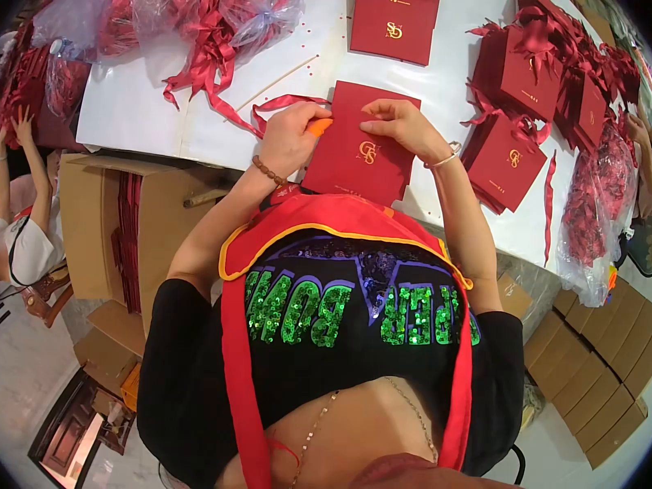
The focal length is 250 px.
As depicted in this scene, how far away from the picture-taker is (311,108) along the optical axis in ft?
0.870

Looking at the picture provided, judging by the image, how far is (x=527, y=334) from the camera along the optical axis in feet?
5.861

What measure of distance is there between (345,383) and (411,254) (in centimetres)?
11.2

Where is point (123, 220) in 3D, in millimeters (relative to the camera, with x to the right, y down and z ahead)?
(-691, -86, 646)

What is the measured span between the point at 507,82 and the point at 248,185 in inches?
17.41

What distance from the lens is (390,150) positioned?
1.078 feet

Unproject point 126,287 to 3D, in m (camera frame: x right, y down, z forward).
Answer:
(-0.744, 0.159, 0.705)

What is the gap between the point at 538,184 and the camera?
41.2 centimetres

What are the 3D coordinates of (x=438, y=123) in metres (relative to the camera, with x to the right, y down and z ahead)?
(0.202, -0.217, 0.380)

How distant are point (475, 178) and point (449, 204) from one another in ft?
0.459

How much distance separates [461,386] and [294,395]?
0.383 feet

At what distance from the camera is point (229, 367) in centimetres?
14.3

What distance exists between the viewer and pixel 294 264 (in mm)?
177

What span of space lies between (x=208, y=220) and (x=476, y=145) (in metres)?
0.445

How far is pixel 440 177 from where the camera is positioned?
0.289 meters

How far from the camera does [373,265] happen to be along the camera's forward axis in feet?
0.607

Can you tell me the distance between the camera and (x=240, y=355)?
14.5 centimetres

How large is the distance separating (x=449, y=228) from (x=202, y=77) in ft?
1.512
